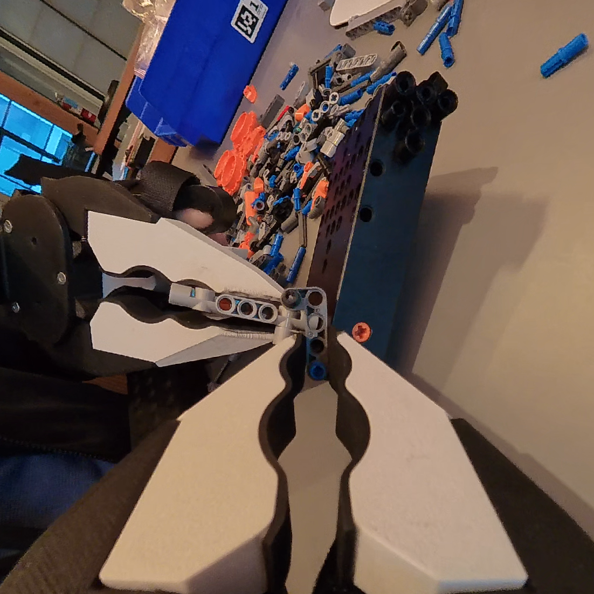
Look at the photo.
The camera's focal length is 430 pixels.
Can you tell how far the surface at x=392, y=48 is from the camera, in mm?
299 mm.

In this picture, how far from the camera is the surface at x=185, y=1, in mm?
533 mm.

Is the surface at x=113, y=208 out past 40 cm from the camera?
No.

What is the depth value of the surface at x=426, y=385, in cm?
16.4 cm.

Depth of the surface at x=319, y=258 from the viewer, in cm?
18.5 cm.

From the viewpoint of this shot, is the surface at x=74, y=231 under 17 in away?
Yes.

